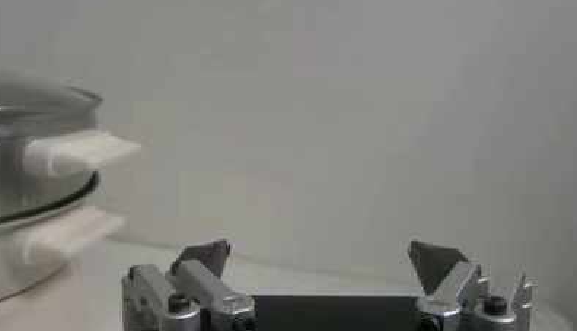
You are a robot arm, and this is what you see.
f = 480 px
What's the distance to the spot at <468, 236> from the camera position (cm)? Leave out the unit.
63.7
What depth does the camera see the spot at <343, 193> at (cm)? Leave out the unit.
64.5
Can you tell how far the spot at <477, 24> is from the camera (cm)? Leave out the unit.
58.3
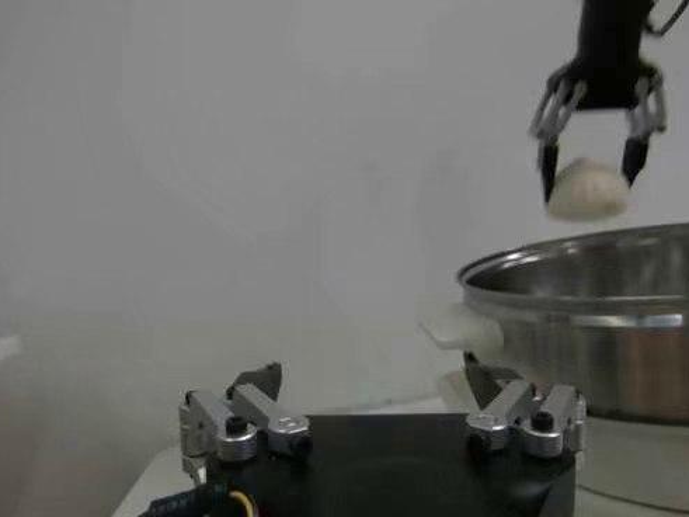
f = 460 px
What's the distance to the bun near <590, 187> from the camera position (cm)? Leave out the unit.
41.8
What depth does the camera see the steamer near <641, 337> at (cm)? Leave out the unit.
25.1
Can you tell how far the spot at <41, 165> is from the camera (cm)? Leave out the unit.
63.0
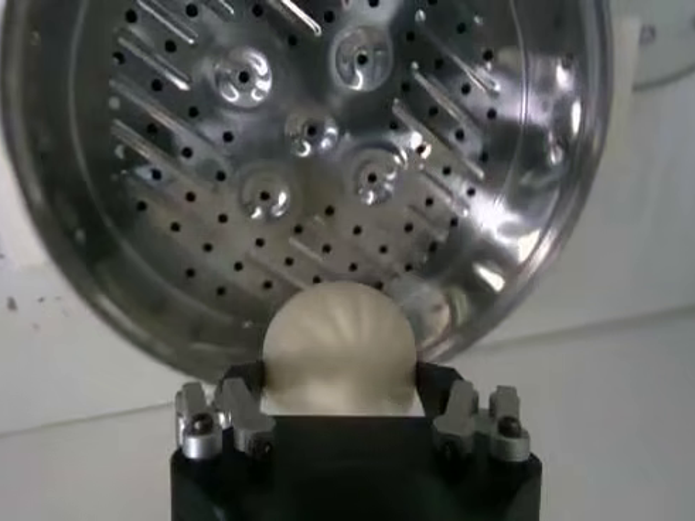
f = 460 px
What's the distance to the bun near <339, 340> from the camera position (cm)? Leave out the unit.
22.1
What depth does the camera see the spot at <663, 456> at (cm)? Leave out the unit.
41.2
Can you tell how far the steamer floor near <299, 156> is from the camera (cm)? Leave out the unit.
30.2
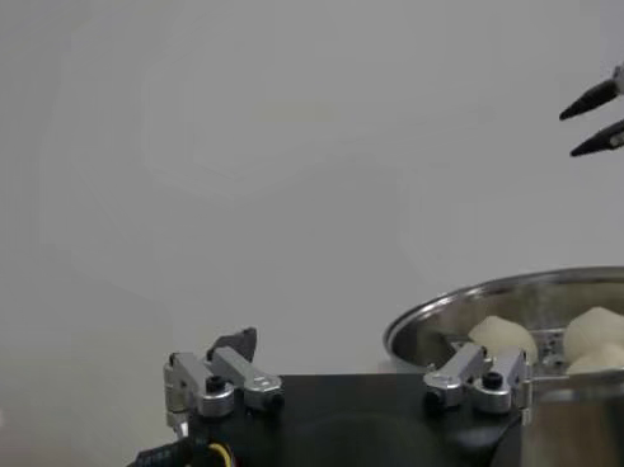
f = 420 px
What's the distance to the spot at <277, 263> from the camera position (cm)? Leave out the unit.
67.5
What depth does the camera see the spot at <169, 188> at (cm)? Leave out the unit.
65.8
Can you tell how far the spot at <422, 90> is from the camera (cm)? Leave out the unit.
68.3
